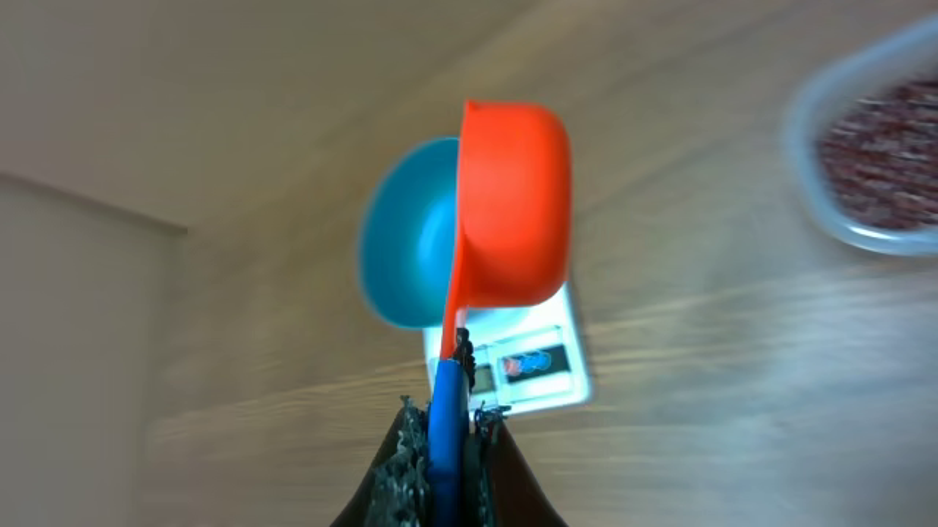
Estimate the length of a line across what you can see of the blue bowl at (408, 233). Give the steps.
Physical size ≈ 15.8 cm
Edges: (404, 327), (410, 153)
Apparent size = √((410 - 404)² + (327 - 153)²) = 174 px
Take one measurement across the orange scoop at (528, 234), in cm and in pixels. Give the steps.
Physical size ≈ 2.7 cm
Edges: (456, 228), (570, 238)
Apparent size = √((570 - 456)² + (238 - 228)²) = 114 px
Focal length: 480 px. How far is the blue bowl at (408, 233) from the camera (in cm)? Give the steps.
Distance from the camera = focal length × physical size / apparent size = 480 × 15.8 / 174 = 43.6 cm
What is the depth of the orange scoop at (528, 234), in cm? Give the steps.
Distance from the camera = focal length × physical size / apparent size = 480 × 2.7 / 114 = 11.4 cm
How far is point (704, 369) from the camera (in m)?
0.342
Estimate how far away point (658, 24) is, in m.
0.433
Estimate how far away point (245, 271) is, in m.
0.797
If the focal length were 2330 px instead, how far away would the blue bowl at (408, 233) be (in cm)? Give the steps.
Distance from the camera = focal length × physical size / apparent size = 2330 × 15.8 / 174 = 211.6 cm
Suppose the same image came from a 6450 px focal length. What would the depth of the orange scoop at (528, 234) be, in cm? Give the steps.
Distance from the camera = focal length × physical size / apparent size = 6450 × 2.7 / 114 = 152.8 cm
